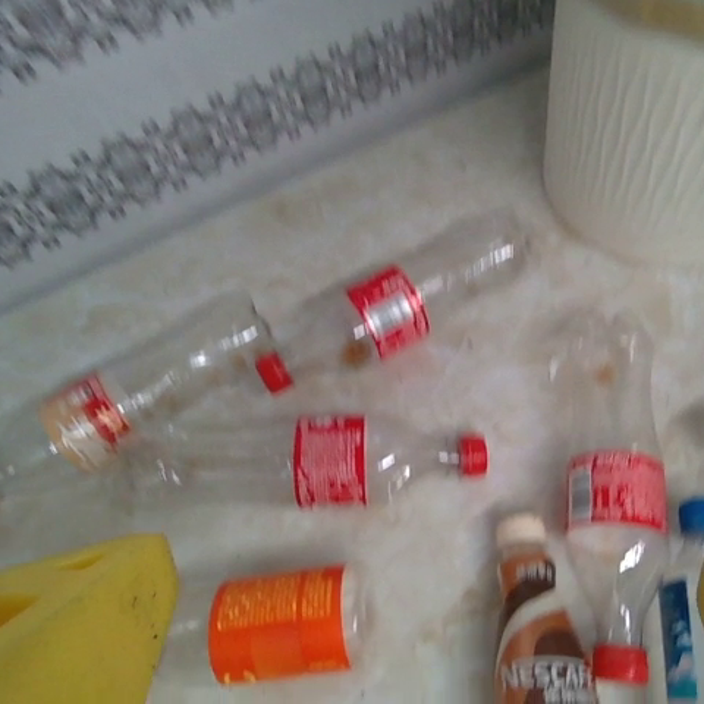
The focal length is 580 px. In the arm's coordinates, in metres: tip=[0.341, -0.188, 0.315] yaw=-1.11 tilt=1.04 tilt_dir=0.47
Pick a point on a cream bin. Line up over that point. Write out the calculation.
Cream bin: pixel (693, 132)
Going straight down, the gripper lands at: (442, 689)
Offset right in the image: about 0.166 m
Offset up in the image: about 0.310 m
Image right, in the arm's axes = (cos(yaw), sin(yaw)) = (cos(-1.11), sin(-1.11)) = (0.445, -0.896)
Image up, in the arm's axes = (-sin(yaw), cos(yaw)) = (0.896, 0.445)
Move = offset right * image right + offset up * image up = 0.166 * (0.445, -0.896) + 0.310 * (0.896, 0.445) = (0.352, -0.011) m
Goal = tip + move = (0.341, -0.188) + (0.352, -0.011) = (0.693, -0.199) m
Length of the move = sqrt(0.352^2 + (-0.011)^2) = 0.352 m
Lined up before moving (within 0.02 m)? 0.352 >= 0.02, so no
